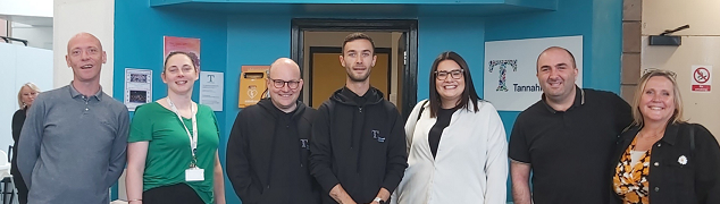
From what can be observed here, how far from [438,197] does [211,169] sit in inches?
42.5

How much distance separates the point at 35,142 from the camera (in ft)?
8.18

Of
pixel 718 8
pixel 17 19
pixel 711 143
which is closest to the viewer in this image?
pixel 711 143

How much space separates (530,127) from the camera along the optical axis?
8.89 ft

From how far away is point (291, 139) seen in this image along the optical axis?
8.60 feet

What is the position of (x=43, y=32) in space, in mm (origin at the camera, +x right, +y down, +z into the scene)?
(-5389, -1190, 9883)

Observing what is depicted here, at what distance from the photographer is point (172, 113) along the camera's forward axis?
8.61 ft

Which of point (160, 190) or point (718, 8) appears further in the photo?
point (718, 8)

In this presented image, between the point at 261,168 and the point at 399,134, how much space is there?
64cm

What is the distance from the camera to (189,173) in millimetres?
2617

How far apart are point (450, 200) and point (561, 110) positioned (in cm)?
66

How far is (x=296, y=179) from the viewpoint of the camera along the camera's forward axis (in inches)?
103

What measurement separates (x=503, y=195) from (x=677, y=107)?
0.81 m

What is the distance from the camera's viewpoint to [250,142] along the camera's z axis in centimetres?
261

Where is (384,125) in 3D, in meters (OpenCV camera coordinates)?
(0.11, 0.11, 2.62)

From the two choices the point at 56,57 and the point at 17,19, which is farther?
the point at 17,19

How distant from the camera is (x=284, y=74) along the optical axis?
8.51ft

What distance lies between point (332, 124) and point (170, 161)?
74 cm

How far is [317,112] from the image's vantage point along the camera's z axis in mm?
2662

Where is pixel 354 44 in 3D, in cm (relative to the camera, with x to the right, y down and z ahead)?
(-2, -26, 259)

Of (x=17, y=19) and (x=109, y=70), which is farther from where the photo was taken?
(x=17, y=19)

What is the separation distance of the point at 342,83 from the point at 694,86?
556 centimetres

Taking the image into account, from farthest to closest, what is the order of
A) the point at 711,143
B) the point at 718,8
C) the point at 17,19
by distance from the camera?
the point at 17,19 → the point at 718,8 → the point at 711,143
